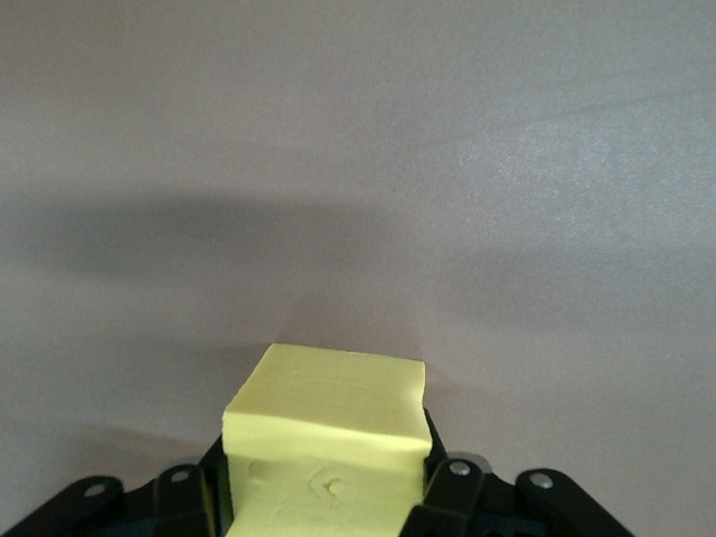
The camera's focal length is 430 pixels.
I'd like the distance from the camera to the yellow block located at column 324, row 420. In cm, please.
The camera is 12.2 cm from the yellow block located at column 324, row 420.
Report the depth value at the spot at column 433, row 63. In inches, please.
I'd estimate 6.2 in.
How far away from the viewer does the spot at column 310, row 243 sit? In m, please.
Roughly 0.170 m from the viewpoint.
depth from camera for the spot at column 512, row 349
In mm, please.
Its depth is about 172 mm.
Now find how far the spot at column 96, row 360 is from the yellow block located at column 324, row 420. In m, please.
That's roughly 0.121 m.
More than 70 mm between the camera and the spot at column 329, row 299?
Yep
